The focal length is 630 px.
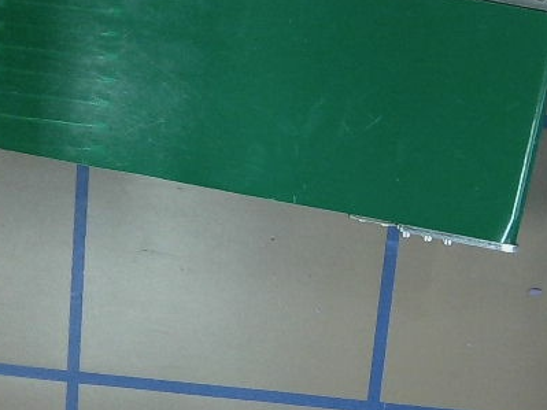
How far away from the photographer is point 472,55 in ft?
1.281

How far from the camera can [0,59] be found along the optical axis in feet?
1.430

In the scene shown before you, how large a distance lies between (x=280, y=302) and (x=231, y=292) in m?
0.040

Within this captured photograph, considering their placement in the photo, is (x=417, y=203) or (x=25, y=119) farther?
(x=25, y=119)

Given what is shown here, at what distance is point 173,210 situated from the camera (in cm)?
50.5

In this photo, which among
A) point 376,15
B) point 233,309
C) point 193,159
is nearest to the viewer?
point 376,15

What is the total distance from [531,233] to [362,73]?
0.613 ft

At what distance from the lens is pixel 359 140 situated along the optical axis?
16.07 inches

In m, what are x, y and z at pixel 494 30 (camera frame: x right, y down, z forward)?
(0.139, -0.110, 0.386)

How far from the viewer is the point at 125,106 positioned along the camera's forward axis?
429mm

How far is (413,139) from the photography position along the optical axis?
403mm

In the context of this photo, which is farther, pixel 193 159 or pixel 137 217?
pixel 137 217

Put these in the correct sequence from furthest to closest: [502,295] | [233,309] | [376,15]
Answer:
1. [233,309]
2. [502,295]
3. [376,15]

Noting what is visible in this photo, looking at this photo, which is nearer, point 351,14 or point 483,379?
point 351,14

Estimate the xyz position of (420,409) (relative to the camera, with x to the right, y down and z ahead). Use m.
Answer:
(0.117, 0.164, 0.500)

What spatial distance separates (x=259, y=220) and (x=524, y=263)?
20.7 centimetres

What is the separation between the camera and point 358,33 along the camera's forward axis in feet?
1.313

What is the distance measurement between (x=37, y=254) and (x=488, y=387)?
0.374 metres

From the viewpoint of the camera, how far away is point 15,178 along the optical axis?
1.704 feet

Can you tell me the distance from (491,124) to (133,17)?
241 mm

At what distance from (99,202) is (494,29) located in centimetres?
32.0

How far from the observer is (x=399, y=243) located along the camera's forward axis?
0.483 m

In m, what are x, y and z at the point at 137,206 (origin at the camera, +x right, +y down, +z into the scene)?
(-0.105, 0.001, 0.509)
